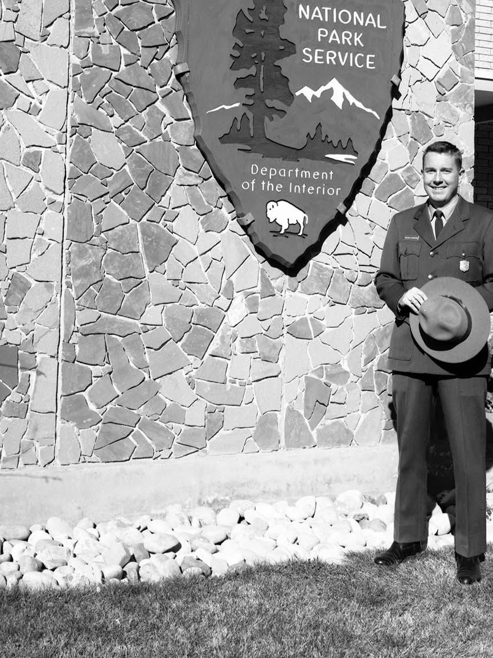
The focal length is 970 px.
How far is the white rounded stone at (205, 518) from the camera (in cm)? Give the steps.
Edge pixels: (191, 517), (216, 517)
Actual span: about 13.9 cm
Apparent span = 216 - 191 = 25 px
Depth = focal length * actual span / apparent span = 970 * 13.9 / 25 = 539.3 cm
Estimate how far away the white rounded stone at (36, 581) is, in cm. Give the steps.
Edge pixels: (19, 582), (57, 581)
Actual span: about 17.0 cm
Apparent span = sqrt((57 - 19)^2 + (582 - 581)^2) = 38 px
Depth = focal length * actual span / apparent span = 970 * 17.0 / 38 = 433.9 cm
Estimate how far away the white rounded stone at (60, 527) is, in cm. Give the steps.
Edge pixels: (45, 527), (72, 527)
Actual span: about 14.4 cm
Apparent span = 72 - 45 = 27 px
Depth = focal length * actual span / apparent span = 970 * 14.4 / 27 = 517.3 cm
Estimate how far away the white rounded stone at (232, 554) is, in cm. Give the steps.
Edge pixels: (230, 538), (230, 566)
Actual span: about 14.0 cm
Apparent span = 566 - 538 = 28 px
Depth = focal length * actual span / apparent span = 970 * 14.0 / 28 = 485.0 cm
